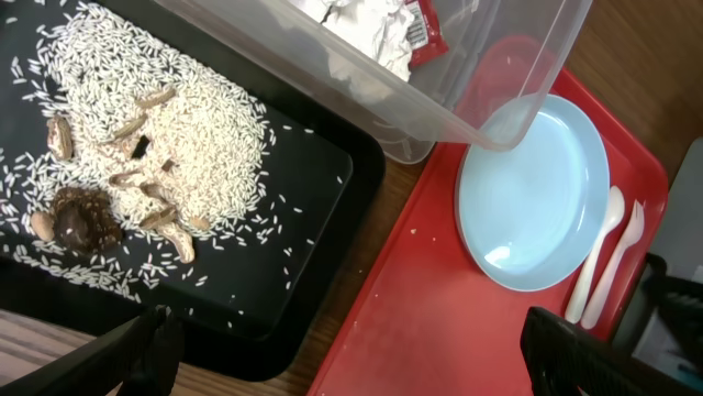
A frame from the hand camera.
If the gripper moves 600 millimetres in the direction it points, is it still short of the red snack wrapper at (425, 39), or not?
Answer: no
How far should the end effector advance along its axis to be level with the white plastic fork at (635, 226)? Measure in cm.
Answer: 27.6
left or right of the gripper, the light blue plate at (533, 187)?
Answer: right
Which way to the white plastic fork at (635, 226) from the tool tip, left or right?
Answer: right
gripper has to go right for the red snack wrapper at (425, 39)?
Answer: yes
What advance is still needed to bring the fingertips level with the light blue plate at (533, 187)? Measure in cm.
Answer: 25.1
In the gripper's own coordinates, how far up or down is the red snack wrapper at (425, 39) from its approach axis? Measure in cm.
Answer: up by 6.2
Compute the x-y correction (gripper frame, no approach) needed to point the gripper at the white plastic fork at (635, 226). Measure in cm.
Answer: right by 32.0 / down by 13.1
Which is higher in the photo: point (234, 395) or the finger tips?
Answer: the finger tips
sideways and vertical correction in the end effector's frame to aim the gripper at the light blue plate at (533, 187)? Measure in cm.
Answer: right by 17.9 / down by 7.2
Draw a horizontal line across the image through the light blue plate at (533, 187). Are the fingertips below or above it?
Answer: below
